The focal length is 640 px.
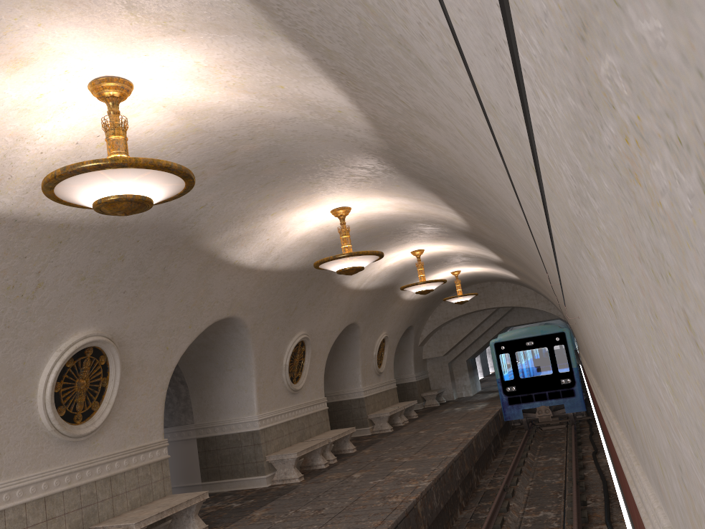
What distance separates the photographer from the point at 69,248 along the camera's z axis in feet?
20.5

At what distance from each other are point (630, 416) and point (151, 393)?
740cm

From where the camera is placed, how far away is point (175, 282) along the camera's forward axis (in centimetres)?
816

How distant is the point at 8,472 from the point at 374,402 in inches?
478

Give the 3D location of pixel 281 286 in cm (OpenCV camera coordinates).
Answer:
(-122, 37, 1089)

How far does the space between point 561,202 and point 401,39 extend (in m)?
1.10

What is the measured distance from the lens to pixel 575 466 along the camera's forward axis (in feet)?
41.0

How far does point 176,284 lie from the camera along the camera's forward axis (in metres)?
8.21

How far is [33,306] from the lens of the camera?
20.5 feet

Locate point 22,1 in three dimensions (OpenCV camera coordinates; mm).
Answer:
(-1792, -1432, 3456)

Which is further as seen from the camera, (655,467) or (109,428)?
(109,428)

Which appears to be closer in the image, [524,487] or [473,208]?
[473,208]

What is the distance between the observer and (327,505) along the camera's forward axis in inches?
340

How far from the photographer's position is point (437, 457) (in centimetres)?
1119

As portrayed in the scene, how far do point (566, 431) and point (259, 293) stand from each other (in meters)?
12.8

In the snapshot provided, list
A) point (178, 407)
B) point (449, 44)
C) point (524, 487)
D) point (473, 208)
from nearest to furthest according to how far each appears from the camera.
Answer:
1. point (449, 44)
2. point (473, 208)
3. point (178, 407)
4. point (524, 487)

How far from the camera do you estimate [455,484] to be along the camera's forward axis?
34.9 ft

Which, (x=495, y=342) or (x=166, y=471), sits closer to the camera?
(x=166, y=471)

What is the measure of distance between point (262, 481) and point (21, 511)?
5204mm

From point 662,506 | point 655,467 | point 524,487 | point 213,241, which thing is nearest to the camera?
point 655,467

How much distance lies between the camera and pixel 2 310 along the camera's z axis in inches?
234

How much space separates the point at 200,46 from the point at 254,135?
6.12 ft

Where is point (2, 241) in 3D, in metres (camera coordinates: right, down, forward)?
(-3.05, -0.20, 5.54)
